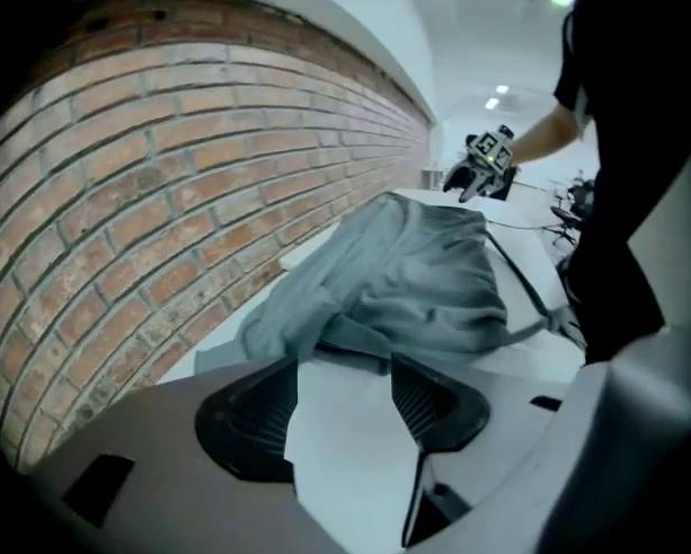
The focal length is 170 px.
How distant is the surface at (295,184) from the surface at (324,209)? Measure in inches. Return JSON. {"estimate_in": 5.6}
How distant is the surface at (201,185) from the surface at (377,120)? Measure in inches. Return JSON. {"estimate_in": 34.5}
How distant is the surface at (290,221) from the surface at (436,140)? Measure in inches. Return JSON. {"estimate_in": 112.8}
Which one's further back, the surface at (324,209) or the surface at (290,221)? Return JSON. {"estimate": "surface at (324,209)"}
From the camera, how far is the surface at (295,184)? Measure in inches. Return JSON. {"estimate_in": 16.5}
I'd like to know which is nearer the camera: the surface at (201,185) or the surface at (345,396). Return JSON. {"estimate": "surface at (345,396)"}
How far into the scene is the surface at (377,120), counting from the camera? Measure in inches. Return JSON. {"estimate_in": 26.4}
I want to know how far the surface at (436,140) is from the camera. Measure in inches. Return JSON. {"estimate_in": 76.9}
